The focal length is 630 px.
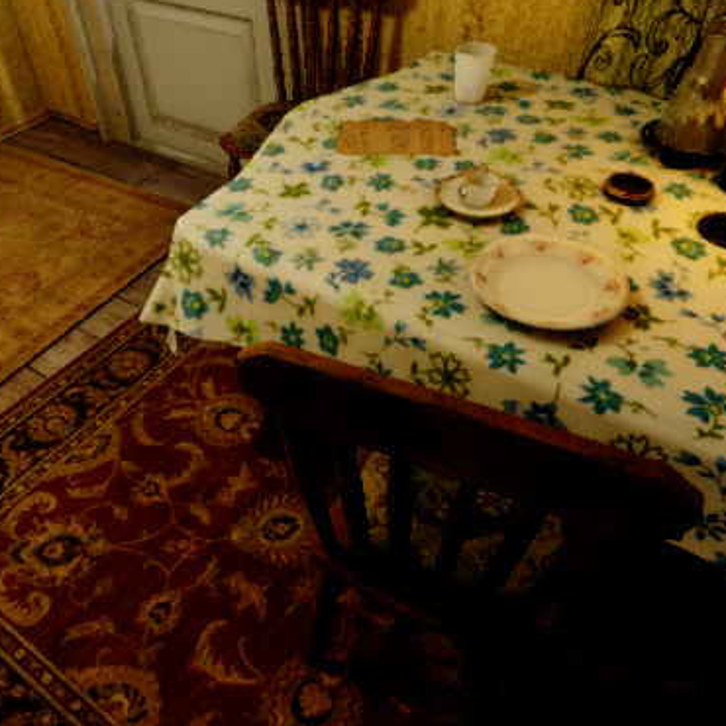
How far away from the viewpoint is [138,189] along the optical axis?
10.7ft

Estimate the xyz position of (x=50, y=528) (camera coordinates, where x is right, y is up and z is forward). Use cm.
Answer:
(-96, -51, 182)

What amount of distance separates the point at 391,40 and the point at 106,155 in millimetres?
1929

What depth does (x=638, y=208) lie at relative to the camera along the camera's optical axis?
1502mm

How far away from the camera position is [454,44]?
92.0 inches

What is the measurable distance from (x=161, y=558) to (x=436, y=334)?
111 cm

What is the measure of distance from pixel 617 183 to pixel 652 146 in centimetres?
18

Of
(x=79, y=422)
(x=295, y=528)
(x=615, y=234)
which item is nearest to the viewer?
(x=615, y=234)

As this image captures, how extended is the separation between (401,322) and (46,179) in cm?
291

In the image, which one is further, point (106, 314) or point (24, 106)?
point (24, 106)

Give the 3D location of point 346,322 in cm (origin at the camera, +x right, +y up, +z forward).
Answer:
(-4, 8, 130)

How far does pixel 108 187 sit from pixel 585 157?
253 cm

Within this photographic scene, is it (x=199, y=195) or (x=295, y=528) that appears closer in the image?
(x=295, y=528)

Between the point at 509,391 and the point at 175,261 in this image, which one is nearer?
the point at 509,391

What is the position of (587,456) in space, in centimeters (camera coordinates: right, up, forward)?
(24, -10, 69)

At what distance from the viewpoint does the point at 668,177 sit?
1.61 meters

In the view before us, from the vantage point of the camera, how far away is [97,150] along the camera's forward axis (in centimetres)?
362

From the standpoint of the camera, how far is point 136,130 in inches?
142

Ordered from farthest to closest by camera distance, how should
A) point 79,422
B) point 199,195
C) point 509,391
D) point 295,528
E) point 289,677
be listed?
point 199,195
point 79,422
point 295,528
point 289,677
point 509,391

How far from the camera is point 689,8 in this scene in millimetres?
1806

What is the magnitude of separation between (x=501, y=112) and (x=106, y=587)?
1754 millimetres

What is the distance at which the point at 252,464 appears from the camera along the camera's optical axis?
79.4 inches

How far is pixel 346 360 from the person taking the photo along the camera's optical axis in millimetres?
1361
